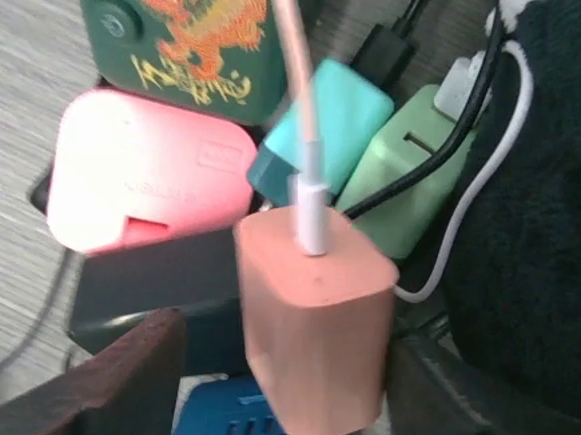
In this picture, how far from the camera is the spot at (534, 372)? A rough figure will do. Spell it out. Five inches
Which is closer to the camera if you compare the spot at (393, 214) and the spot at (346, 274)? The spot at (346, 274)
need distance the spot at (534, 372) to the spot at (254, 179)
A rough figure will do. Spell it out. Four inches
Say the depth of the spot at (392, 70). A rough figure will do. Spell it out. Seven inches
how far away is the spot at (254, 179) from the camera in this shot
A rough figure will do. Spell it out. Seven inches
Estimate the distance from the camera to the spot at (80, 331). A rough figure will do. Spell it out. Seven inches
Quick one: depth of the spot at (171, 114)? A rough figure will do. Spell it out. Seven inches
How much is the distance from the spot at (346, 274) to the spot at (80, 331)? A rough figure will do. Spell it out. Four inches
